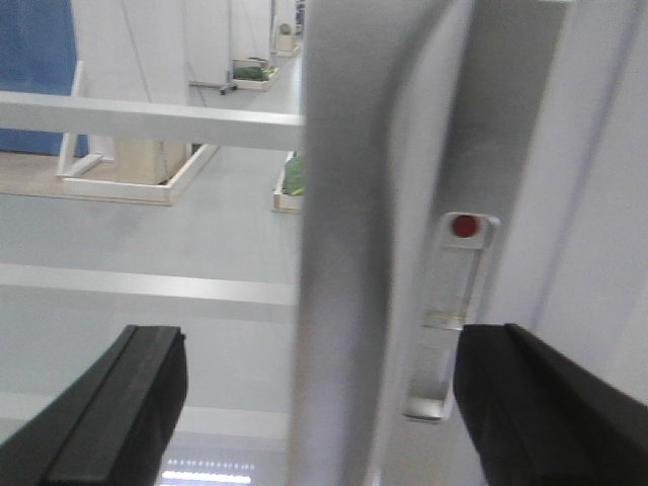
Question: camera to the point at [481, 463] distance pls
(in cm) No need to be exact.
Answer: The camera is 10 centimetres from the point at [481, 463].

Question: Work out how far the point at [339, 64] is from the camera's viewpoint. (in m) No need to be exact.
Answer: 0.10 metres from the camera.

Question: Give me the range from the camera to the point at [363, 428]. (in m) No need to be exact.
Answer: 0.15 metres or so.

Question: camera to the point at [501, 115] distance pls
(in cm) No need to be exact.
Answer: 15 centimetres or so.

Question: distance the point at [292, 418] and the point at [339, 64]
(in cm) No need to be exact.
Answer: I'd say 10 centimetres.

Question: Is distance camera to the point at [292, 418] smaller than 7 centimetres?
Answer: No.

